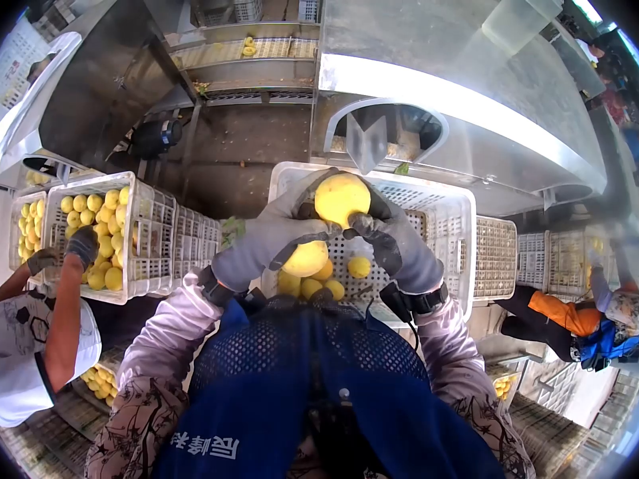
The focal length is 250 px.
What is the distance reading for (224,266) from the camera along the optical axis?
29.0cm

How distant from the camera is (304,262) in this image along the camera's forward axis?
0.316 metres

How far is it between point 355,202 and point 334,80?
16.1 centimetres

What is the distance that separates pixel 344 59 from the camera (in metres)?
0.242

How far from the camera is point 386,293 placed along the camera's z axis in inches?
14.34

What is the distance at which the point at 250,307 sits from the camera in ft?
1.004

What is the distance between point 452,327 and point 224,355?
0.316 m

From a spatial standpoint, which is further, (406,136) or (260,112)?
(260,112)

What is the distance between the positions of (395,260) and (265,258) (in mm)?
172

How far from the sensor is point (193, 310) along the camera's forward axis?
28.3 cm

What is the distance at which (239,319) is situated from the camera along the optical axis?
298mm

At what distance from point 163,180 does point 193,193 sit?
572 millimetres

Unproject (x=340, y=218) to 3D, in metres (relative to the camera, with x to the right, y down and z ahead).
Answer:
(0.026, -0.027, 0.309)

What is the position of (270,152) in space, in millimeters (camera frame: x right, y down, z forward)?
(-323, -582, 1540)

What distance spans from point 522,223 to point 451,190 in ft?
3.630

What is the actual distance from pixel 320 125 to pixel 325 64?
0.122 m

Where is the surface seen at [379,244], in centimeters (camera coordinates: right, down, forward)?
(7.8, 0.6, 31.7)

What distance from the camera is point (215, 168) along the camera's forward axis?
1530 mm

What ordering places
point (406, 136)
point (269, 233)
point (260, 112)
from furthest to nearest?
point (260, 112) → point (406, 136) → point (269, 233)

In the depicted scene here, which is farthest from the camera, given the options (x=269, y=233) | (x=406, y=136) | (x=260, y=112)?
(x=260, y=112)

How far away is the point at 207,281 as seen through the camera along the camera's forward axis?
28.6 centimetres

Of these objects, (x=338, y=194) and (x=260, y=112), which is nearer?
(x=338, y=194)
